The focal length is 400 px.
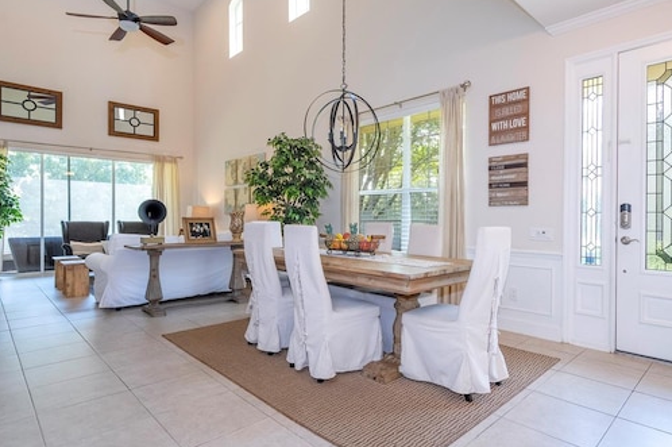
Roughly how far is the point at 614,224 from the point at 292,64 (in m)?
5.28

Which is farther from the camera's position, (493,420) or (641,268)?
(641,268)

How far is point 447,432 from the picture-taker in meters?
2.02

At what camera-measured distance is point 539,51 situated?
3548 millimetres

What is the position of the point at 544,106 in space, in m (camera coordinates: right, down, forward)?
(1.91, -1.07, 3.50)

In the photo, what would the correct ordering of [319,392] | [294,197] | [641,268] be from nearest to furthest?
[319,392] < [641,268] < [294,197]

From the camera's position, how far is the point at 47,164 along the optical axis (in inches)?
317

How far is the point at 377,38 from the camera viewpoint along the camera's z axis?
5.09m

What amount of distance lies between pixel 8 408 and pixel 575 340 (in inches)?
159

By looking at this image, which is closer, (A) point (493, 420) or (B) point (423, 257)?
(A) point (493, 420)

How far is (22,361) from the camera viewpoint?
3173mm

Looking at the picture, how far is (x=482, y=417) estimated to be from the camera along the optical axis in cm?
216

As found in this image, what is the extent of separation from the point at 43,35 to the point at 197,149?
132 inches

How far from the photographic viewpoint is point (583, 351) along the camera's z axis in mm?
3166

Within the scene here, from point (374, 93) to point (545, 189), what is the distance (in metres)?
2.58

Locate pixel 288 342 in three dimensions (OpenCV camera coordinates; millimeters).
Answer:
(-380, 966, 3293)

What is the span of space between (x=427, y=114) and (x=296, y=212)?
210cm

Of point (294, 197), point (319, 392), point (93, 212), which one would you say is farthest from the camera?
point (93, 212)

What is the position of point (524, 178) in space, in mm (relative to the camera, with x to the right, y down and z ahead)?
(1777, -420, 3632)

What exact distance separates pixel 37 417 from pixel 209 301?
288cm

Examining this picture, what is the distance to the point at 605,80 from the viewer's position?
3157 millimetres

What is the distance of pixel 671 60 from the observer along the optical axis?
112 inches

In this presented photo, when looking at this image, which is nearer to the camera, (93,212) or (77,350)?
(77,350)
